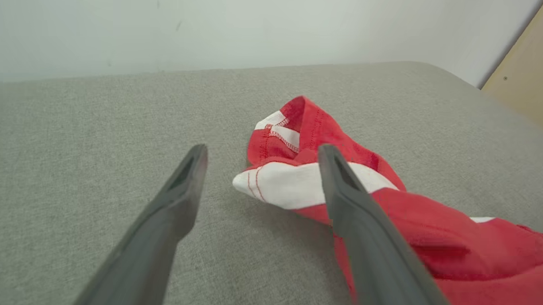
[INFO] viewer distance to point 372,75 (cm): 45
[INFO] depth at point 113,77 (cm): 30
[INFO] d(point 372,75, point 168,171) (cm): 37
